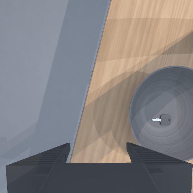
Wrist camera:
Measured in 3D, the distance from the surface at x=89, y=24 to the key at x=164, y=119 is 107.7 centimetres.
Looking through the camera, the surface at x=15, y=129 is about 114.6 centimetres away.
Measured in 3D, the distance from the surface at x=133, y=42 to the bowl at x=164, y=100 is 15.4 centimetres.
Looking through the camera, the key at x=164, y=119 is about 34.4 centimetres away.
